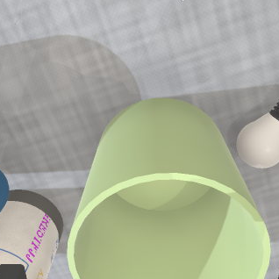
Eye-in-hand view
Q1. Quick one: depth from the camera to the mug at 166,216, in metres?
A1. ~0.247 m.

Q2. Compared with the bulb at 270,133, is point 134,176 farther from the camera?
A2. No.

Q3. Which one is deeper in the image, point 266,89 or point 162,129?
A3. Point 266,89.

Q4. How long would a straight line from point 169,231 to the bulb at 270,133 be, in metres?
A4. ~0.093 m.

